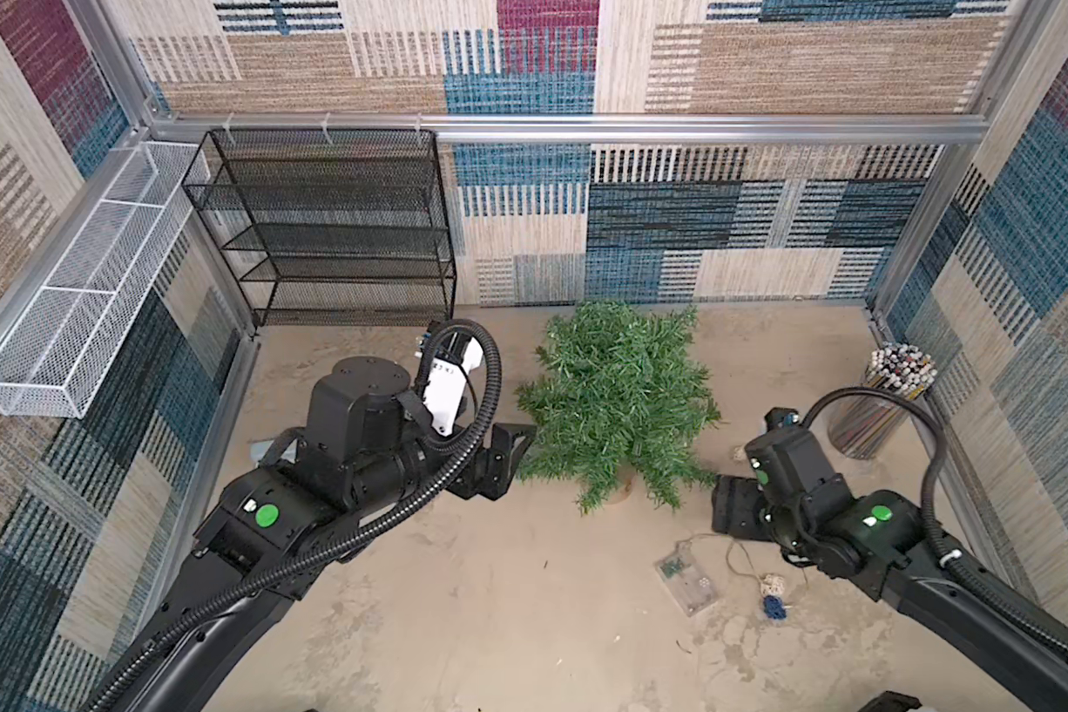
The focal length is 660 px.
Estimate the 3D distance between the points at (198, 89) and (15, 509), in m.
0.590
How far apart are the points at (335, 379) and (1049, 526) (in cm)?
93.0
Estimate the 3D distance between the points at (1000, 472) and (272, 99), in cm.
118.4
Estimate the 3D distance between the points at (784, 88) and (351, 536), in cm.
86.0
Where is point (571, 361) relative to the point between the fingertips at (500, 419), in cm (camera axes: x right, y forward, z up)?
7.4, 7.6, 6.0
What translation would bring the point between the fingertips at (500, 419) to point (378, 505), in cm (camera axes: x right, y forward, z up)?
-8.5, -15.2, -5.7
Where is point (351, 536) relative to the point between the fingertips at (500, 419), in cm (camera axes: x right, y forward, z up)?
-9.5, -19.2, -7.0
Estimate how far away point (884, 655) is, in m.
0.842
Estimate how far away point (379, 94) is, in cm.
94.1
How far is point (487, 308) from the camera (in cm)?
127.3
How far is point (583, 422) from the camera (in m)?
0.757
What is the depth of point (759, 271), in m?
1.228
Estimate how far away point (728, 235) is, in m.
1.165
